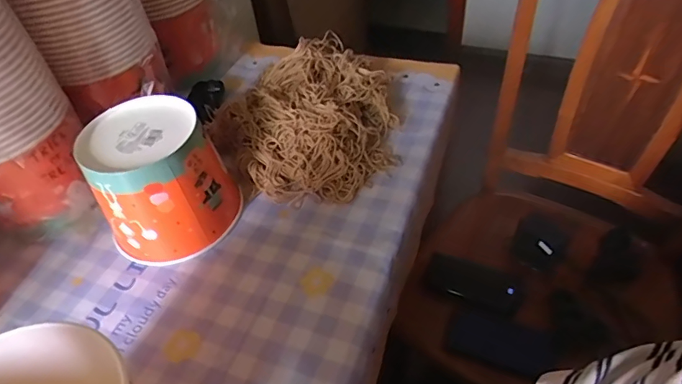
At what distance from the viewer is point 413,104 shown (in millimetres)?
715

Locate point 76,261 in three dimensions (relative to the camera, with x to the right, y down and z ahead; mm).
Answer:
(-320, 84, 558)

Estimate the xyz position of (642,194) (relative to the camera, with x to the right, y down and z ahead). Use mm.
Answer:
(566, 5, 864)

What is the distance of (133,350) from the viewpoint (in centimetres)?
47.0

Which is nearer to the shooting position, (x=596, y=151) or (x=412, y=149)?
(x=412, y=149)

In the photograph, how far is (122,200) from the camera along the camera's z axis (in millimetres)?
480

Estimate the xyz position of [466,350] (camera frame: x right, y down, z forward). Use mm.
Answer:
(200, 251, 732)

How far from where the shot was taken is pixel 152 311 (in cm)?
49.9

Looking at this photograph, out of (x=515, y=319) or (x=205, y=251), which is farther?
(x=515, y=319)

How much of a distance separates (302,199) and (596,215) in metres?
0.65

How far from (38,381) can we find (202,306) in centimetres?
17.1

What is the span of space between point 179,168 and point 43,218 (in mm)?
211

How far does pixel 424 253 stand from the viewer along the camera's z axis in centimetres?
107.0

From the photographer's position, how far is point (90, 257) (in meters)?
0.56

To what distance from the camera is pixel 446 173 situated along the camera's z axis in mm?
983

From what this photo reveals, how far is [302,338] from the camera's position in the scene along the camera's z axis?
45.8cm

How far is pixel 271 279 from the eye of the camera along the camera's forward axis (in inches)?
20.12

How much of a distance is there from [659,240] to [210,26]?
0.93 meters

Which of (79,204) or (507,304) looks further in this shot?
(507,304)

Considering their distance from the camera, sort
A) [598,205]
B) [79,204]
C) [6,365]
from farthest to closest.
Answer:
[598,205]
[79,204]
[6,365]

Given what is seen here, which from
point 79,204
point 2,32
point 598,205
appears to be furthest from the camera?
point 598,205

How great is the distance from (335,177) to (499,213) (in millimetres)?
562

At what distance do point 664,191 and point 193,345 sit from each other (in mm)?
869
